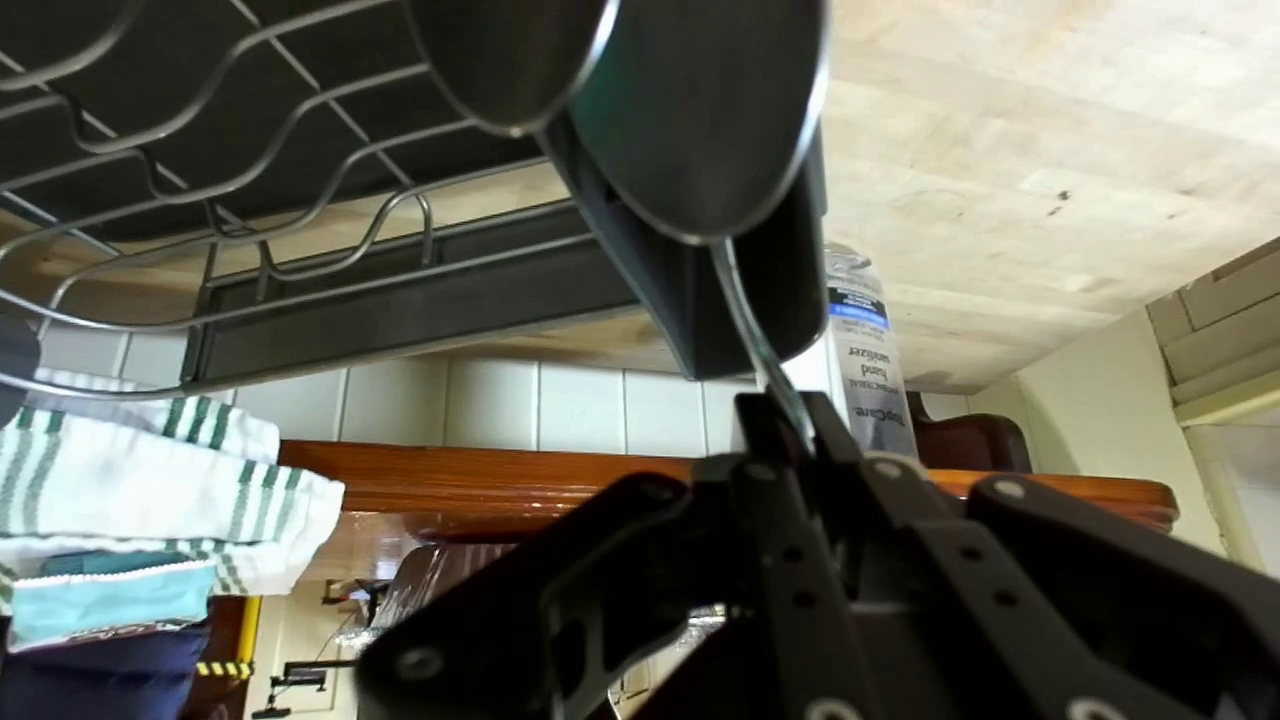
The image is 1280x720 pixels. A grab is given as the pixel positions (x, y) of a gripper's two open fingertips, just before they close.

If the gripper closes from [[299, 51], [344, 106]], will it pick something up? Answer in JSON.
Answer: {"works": false, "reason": "misses"}

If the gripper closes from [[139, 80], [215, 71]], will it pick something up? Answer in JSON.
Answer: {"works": false, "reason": "too_narrow"}

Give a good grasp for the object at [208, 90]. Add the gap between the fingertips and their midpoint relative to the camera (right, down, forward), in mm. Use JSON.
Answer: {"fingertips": [[140, 40], [213, 106]], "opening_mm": 32, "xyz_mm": [-160, -99, 252]}

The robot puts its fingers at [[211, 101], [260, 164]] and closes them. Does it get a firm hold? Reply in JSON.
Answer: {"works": true}

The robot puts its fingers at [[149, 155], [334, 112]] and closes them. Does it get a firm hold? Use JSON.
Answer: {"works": false, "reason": "blocked"}

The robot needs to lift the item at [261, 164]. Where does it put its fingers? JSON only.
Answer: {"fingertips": [[232, 88], [283, 162]]}

